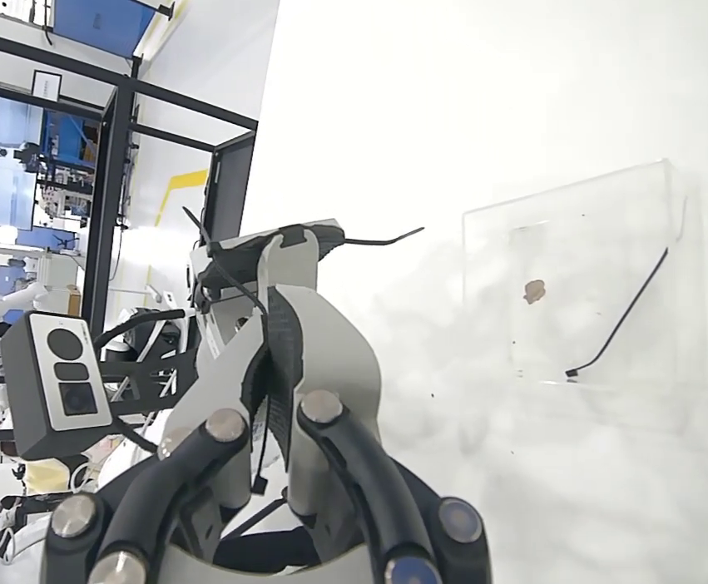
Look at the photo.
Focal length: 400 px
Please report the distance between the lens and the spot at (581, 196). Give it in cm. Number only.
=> 23.5
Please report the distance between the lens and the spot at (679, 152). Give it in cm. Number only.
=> 20.3
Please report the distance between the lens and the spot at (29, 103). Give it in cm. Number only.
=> 86.6
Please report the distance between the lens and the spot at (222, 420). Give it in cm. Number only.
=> 8.0
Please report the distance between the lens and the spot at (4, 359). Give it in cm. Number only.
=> 16.2
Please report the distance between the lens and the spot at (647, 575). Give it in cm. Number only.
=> 19.6
